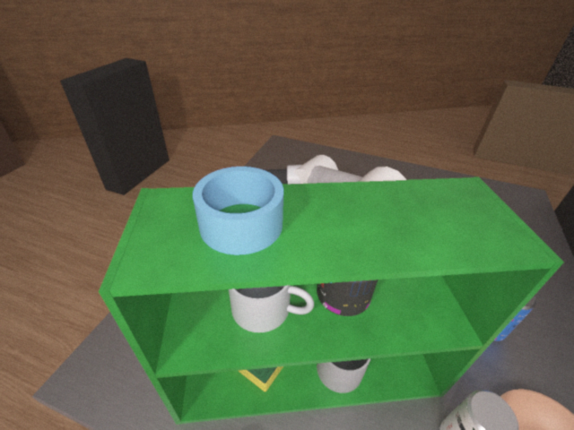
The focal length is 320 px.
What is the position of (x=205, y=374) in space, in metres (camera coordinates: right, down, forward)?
(-0.148, 0.291, 0.579)

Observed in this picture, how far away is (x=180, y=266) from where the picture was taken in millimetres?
316

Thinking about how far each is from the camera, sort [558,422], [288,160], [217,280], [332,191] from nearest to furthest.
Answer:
[217,280], [332,191], [558,422], [288,160]

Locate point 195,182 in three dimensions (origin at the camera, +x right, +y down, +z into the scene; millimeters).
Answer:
(-656, -236, 2295)

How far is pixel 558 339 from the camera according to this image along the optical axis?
0.665 metres

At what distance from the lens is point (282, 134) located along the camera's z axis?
9.538 feet

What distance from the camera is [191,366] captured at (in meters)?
0.416

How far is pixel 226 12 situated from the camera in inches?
96.36

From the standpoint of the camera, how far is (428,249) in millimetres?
345

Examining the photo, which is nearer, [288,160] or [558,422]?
[558,422]

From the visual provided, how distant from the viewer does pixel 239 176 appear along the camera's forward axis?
1.208 ft

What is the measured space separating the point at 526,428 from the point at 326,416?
335 mm

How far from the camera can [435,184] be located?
440mm

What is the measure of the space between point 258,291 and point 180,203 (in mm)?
196

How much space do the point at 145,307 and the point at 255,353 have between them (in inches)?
6.14

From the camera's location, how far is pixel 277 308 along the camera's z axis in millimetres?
431

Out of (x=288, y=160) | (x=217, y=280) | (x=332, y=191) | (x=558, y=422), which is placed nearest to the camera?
(x=217, y=280)

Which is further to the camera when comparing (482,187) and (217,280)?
(482,187)

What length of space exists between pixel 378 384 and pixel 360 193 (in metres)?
0.376

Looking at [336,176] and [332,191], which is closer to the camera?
[332,191]

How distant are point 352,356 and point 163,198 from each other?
0.326 metres

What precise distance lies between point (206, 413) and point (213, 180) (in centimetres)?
41.5

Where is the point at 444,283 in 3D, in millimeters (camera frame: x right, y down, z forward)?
(263, 115, 533)
